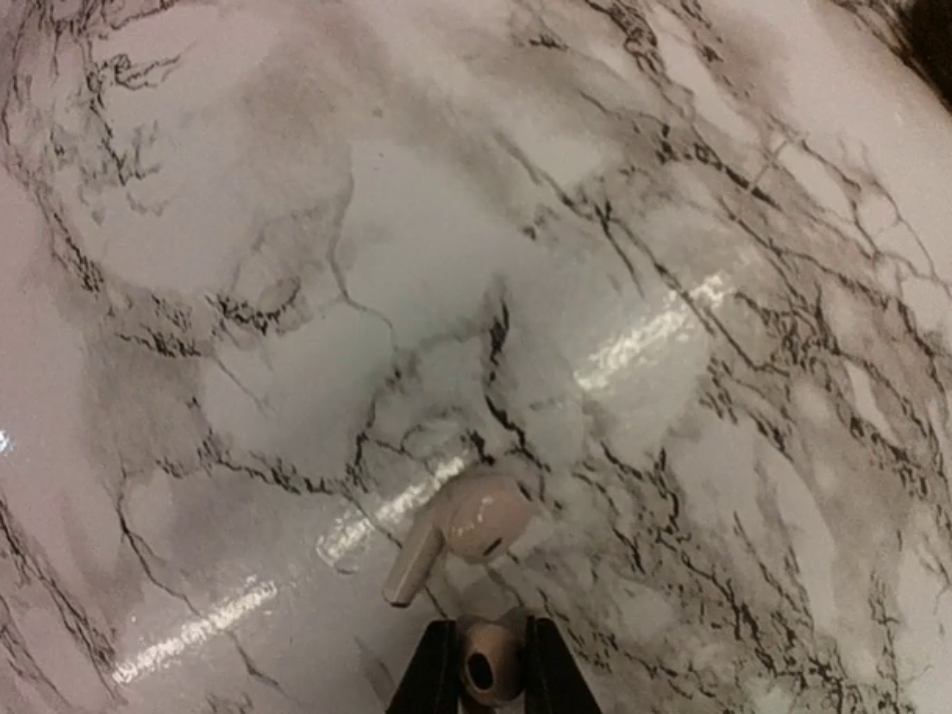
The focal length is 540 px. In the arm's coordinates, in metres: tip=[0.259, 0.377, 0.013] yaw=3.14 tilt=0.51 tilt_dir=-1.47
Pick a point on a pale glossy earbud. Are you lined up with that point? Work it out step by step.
Pale glossy earbud: pixel (477, 514)
Going straight down, the gripper lands at: (493, 644)
Offset right in the picture ≈ -0.002 m
Offset up in the picture ≈ 0.029 m
Picture right, in the arm's axes = (cos(yaw), sin(yaw)) = (cos(3.14), sin(3.14)) = (-1.000, 0.002)
Picture up, in the arm's axes = (-sin(yaw), cos(yaw)) = (-0.002, -1.000)
Move = offset right × picture right + offset up × picture up = -0.002 × (-1.000, 0.002) + 0.029 × (-0.002, -1.000) = (0.002, -0.029) m
Goal = tip + move = (0.259, 0.377) + (0.002, -0.029) = (0.261, 0.348) m
Length of the move = √(0.002² + (-0.029)²) = 0.029 m
Lined up (within 0.02 m)? 0.029 ≥ 0.02, so no
